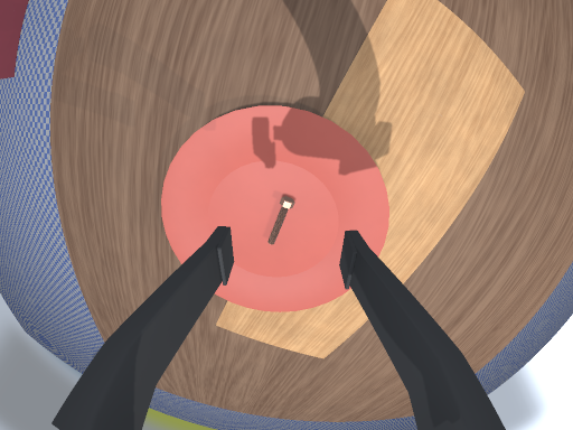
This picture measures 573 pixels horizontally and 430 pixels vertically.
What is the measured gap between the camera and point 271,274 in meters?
0.29

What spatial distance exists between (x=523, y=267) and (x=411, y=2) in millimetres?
457

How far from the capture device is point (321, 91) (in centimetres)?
20.4

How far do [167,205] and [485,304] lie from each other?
1.772ft

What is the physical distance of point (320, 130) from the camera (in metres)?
0.21

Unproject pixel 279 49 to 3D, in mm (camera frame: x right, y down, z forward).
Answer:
(-7, -152, 187)

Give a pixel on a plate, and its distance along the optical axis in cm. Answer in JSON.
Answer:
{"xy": [249, 195], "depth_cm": 24.9}

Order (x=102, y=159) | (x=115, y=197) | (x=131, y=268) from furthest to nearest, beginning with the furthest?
(x=131, y=268)
(x=115, y=197)
(x=102, y=159)

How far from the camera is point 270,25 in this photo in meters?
0.18

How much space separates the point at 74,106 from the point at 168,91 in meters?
0.15

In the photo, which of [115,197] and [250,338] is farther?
[250,338]

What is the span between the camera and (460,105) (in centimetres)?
19.4

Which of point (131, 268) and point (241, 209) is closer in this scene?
point (241, 209)

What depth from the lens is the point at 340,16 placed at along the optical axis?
0.17 meters

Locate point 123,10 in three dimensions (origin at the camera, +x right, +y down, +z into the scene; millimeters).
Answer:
(-183, -229, 158)

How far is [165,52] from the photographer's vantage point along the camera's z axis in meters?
0.19

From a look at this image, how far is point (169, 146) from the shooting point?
232 mm

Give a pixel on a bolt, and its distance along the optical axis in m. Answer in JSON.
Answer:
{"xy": [281, 217], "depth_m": 0.248}

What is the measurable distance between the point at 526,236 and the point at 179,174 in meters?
0.51
